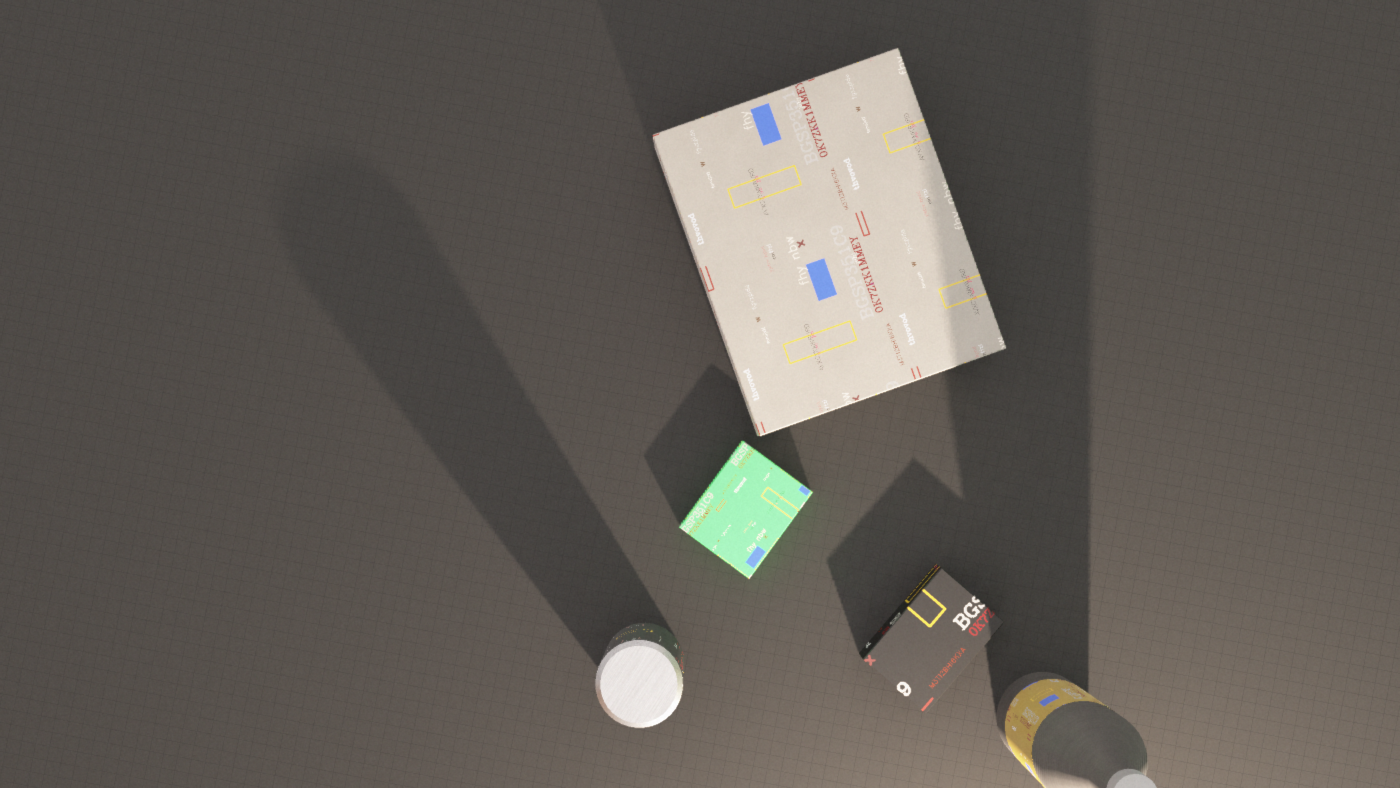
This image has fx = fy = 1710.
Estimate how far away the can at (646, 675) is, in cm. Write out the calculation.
Physical size ≈ 6.5 cm
Endpoints: (596, 675), (683, 675)
Apparent size = 683 - 596 = 87 px
Distance = focal length × physical size / apparent size = 1710 × 6.5 / 87 = 127.8 cm
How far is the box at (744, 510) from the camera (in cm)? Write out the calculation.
Physical size ≈ 8.6 cm
Endpoints: (714, 551), (777, 466)
Apparent size = √((777 - 714)² + (551 - 466)²) = 106 px
Distance = focal length × physical size / apparent size = 1710 × 8.6 / 106 = 138.7 cm
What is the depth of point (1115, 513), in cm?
140.9
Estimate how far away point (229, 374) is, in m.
1.411
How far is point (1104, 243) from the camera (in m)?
1.413
